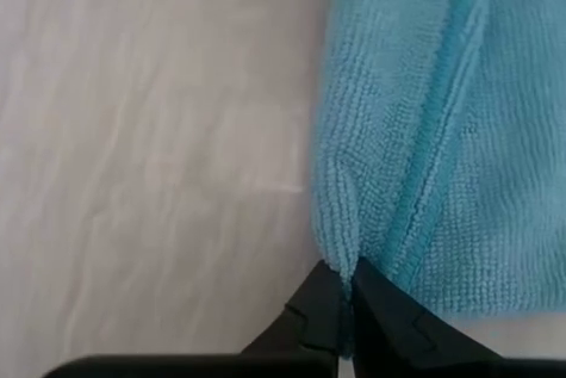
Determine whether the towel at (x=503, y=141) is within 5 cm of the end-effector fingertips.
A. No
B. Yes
A.

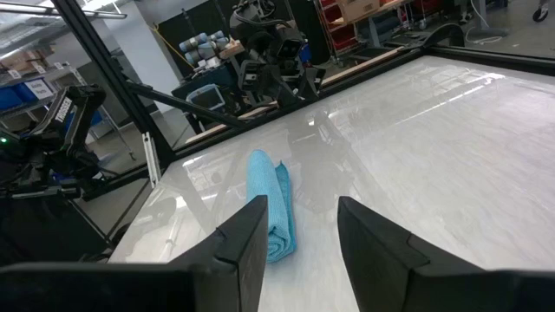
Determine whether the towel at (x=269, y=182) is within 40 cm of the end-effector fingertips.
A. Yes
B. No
A.

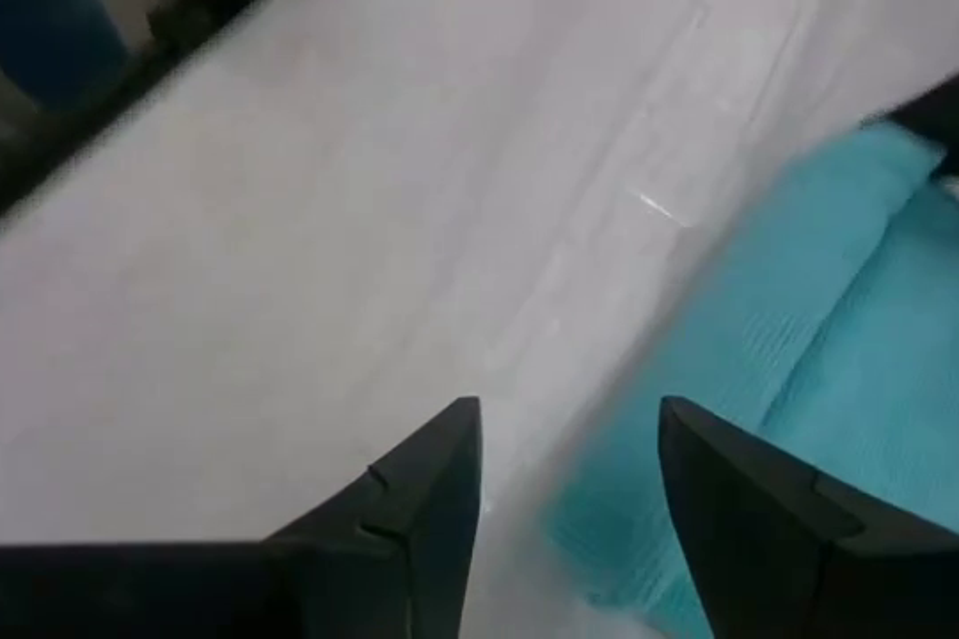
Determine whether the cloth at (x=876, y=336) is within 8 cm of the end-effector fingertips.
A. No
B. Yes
A.

